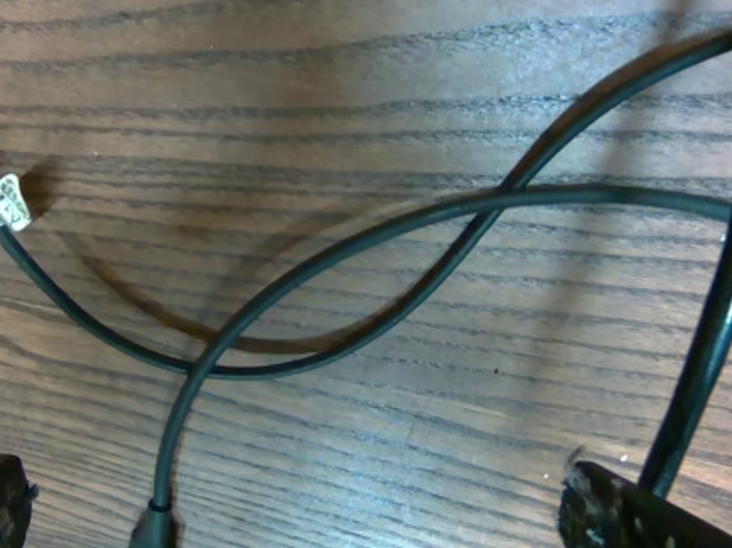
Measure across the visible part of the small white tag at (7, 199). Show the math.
Physical span ~ 1.2 cm
Endpoints: (0, 178), (18, 229)
Apparent span = sqrt((18 - 0)**2 + (229 - 178)**2) = 54 px
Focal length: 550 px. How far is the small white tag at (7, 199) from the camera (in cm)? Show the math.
Depth = focal length * physical span / apparent span = 550 * 1.2 / 54 = 12.2 cm
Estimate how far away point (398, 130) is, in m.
0.122
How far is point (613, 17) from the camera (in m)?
0.110
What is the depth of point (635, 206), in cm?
12.0
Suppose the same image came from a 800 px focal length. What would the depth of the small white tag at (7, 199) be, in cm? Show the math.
Depth = focal length * physical span / apparent span = 800 * 1.2 / 54 = 17.8 cm
